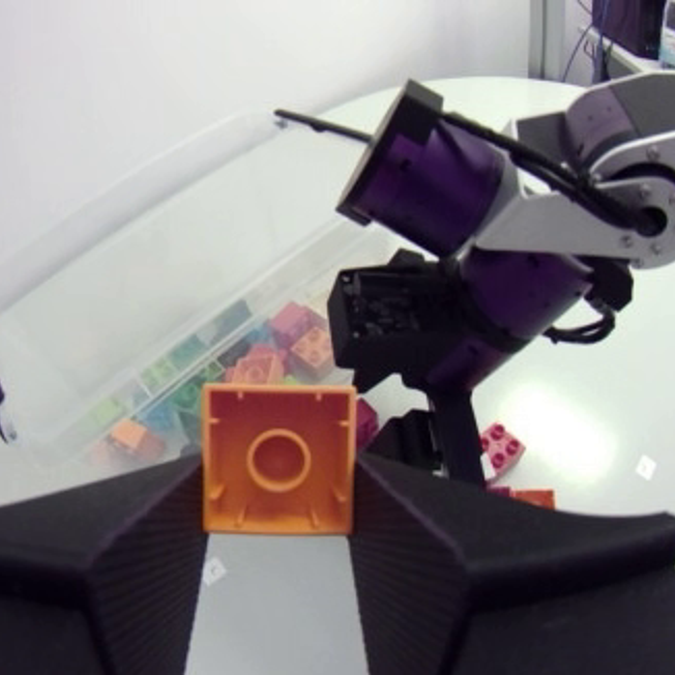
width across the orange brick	32 mm.
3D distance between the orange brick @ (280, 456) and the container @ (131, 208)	297 mm.
